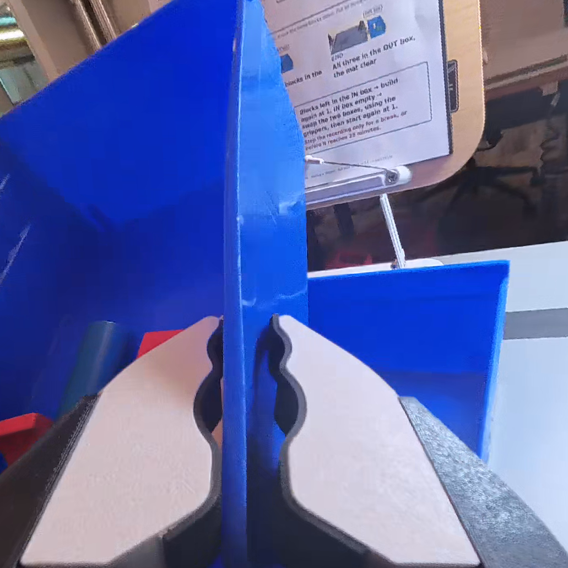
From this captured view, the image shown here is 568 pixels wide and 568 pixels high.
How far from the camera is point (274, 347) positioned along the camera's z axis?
11.9 centimetres

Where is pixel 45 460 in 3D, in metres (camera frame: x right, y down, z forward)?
(-0.043, 0.032, 0.072)

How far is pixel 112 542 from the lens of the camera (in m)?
0.06

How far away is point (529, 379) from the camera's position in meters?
0.38

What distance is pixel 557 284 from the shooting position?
0.48 meters

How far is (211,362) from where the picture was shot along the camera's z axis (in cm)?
10.4

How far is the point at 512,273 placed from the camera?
528 mm

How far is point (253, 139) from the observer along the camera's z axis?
0.540 feet

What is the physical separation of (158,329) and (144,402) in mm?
167

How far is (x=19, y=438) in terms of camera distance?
0.20 metres

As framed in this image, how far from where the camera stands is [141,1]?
489.1cm

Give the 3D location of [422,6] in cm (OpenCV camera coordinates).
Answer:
(11.1, -22.3, 42.0)

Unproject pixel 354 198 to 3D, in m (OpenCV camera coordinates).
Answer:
(0.068, -0.080, 0.472)
